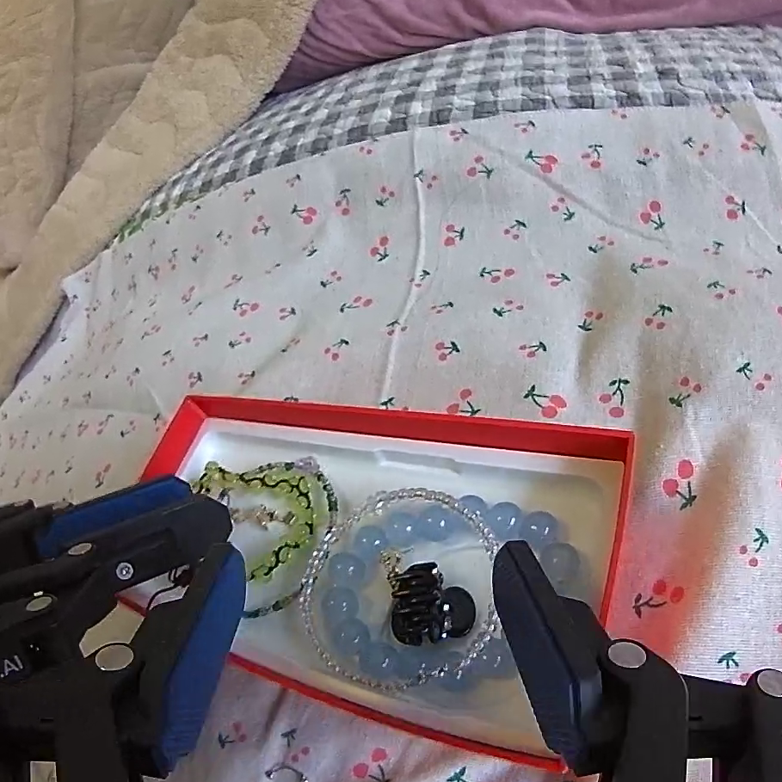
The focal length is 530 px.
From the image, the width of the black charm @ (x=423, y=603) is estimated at 2.3 cm.
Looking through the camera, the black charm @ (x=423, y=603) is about 14.1 cm away.
